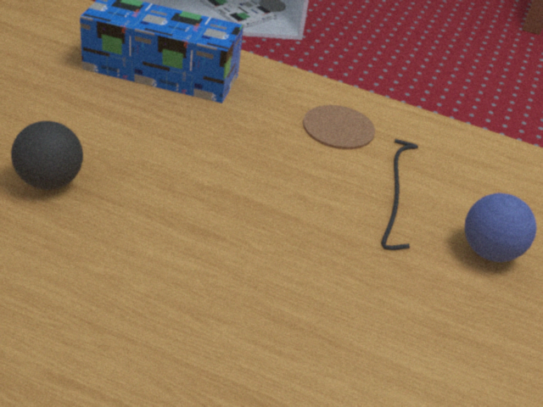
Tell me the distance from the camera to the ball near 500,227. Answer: 669 millimetres
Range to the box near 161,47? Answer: 837 millimetres
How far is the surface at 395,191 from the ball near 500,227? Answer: 134 millimetres
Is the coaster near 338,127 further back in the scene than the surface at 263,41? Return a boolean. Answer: false
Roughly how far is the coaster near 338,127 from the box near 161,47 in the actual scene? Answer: 226 millimetres
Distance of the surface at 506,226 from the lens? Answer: 668 millimetres
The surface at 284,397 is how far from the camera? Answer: 564 millimetres
